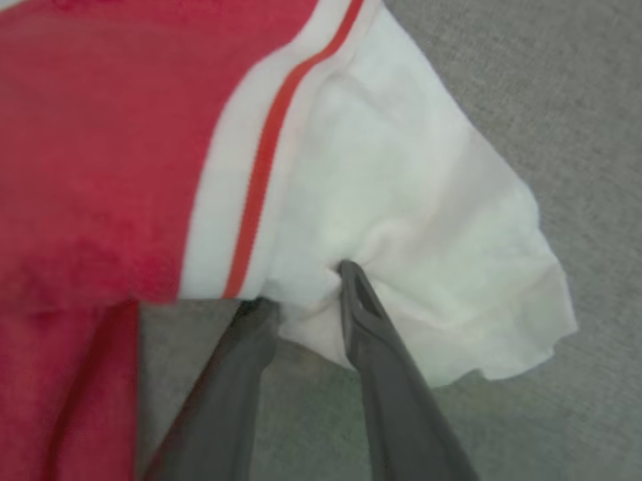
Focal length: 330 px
direct distance the spot at pixel (x=521, y=405)–the spot at pixel (x=598, y=353) (centimeters)	2.9
the spot at pixel (x=521, y=405) distance to camera (centimeters)	10.3
distance from camera to the spot at pixel (x=614, y=393) (centimeters)	10.6
lens-to-spot at pixel (x=568, y=79) distance (centimeters)	10.4
straight-line distance the spot at pixel (x=507, y=147) to the spot at pixel (x=568, y=79) (centimeters)	3.1
